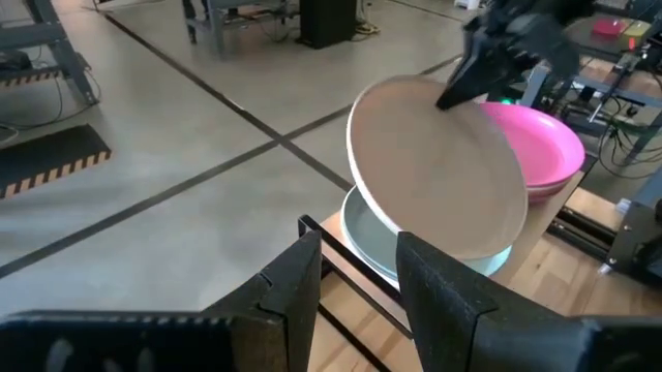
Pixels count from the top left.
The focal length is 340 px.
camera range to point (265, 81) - 3.06 m
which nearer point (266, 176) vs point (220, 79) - point (266, 176)
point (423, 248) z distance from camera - 0.09 m
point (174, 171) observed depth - 2.05 m
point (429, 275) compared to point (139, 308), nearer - point (429, 275)
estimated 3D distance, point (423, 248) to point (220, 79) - 3.27 m
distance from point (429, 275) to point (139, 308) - 1.60 m
